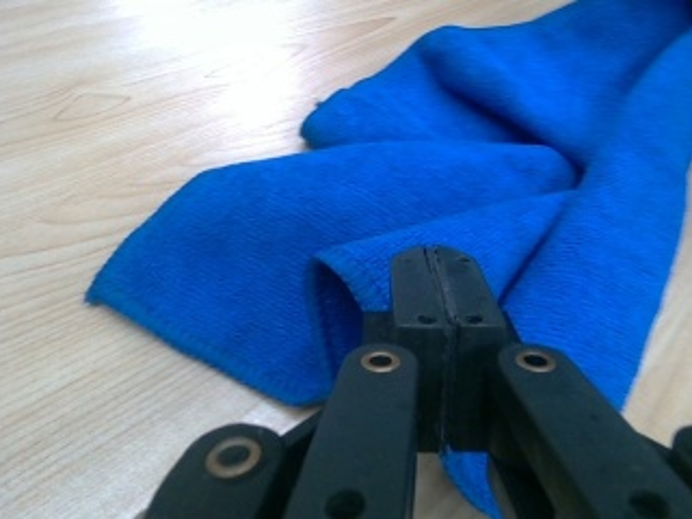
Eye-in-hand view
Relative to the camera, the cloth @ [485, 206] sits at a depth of 16.9 cm.
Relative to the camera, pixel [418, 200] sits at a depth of 17.2 cm.
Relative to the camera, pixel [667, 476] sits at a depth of 4.7 cm.
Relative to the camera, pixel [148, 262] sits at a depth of 16.3 cm.
